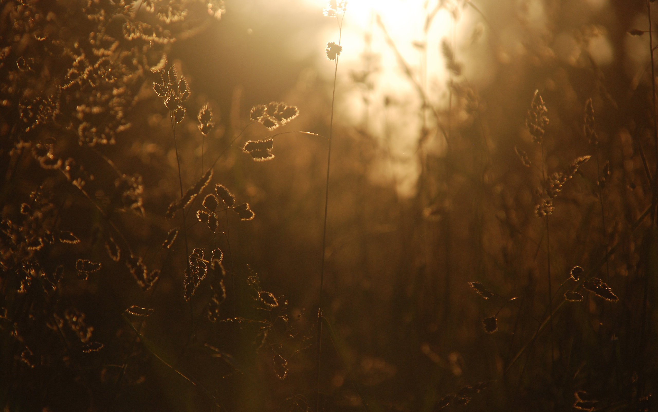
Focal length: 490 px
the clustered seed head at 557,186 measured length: 2.6in
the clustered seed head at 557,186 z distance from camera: 16.1in
